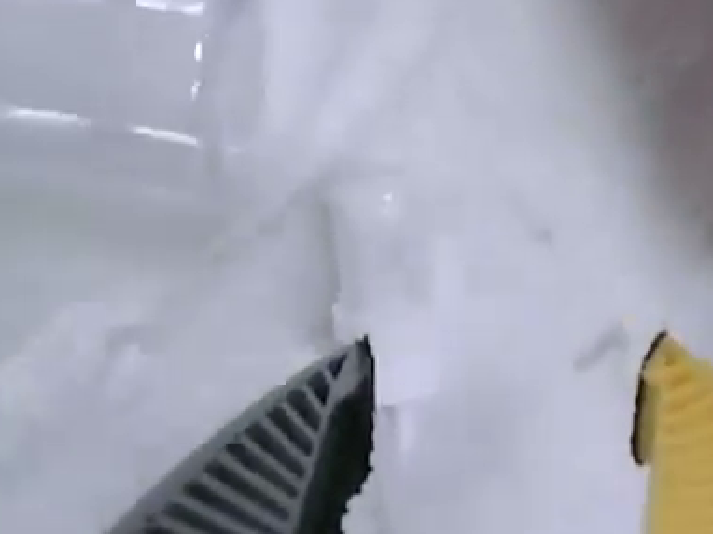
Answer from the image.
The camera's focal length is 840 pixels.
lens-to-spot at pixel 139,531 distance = 9.4 centimetres
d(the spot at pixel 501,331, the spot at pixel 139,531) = 10.2 centimetres
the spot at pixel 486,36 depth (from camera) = 15.8 centimetres
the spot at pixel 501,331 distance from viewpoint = 18.0 centimetres
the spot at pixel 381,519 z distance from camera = 20.1 centimetres
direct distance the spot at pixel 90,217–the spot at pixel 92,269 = 1.2 centimetres
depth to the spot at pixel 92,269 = 18.5 centimetres
